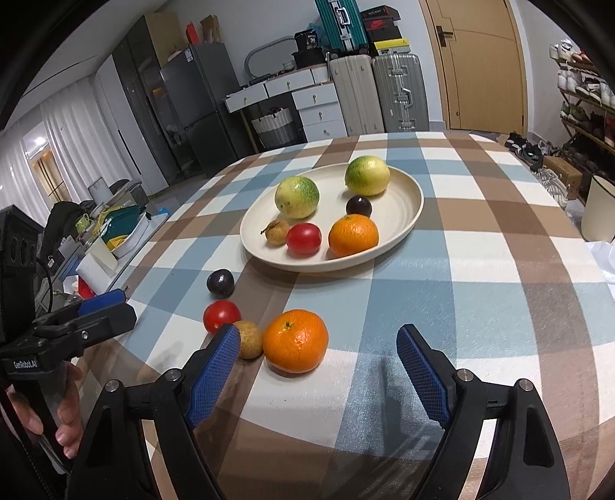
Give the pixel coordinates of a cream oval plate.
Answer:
[408,215]

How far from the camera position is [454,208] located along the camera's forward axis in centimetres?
22.5

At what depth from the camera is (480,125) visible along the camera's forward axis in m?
1.596

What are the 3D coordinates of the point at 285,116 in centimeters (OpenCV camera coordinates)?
(-28.5, -128.8, 171.9)

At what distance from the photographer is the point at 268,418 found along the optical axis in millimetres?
126

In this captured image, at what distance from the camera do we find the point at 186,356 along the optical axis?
17.4cm

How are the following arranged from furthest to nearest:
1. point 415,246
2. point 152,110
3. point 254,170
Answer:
point 152,110 > point 254,170 > point 415,246

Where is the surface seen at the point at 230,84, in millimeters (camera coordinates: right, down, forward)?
(-890, -1844, 1727)

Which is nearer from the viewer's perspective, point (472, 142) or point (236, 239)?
point (236, 239)

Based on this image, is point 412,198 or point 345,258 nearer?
point 345,258

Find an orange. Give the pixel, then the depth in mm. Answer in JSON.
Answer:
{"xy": [354, 235], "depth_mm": 180}

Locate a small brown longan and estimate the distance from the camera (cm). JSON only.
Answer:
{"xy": [277, 232], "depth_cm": 22.9}

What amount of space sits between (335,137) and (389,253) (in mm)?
1858

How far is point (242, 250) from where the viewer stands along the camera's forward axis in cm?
26.4

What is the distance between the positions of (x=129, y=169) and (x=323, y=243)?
3.973 metres

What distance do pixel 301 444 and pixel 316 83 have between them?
201.0 centimetres

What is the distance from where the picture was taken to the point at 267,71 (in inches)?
66.64

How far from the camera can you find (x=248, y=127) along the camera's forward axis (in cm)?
191.7

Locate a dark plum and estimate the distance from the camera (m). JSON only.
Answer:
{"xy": [358, 206], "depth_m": 0.227}

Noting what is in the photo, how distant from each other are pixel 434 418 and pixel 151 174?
12.289ft

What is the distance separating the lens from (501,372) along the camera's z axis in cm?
10.4

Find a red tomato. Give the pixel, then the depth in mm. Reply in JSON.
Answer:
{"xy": [304, 239], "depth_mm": 207}
